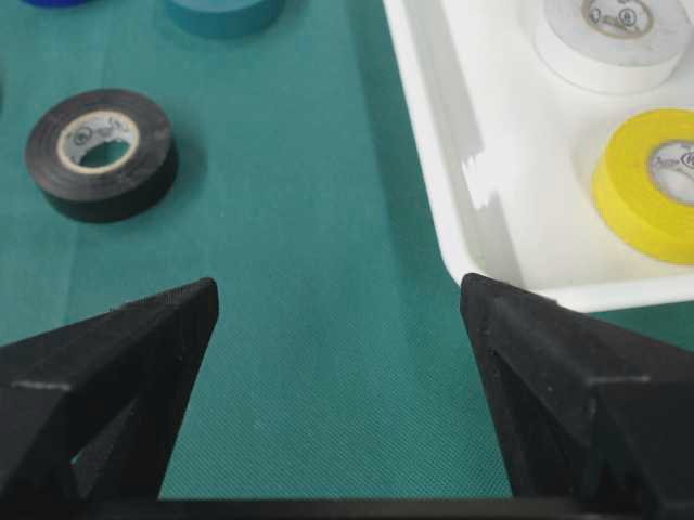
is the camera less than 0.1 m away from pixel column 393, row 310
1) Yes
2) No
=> 2
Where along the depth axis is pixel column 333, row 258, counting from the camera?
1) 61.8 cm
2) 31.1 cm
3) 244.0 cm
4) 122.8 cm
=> 2
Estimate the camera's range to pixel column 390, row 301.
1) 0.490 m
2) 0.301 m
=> 2
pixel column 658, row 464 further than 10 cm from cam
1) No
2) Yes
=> 1
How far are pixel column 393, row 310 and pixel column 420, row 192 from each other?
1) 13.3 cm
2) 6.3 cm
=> 2
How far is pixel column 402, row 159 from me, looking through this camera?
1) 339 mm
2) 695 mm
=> 1
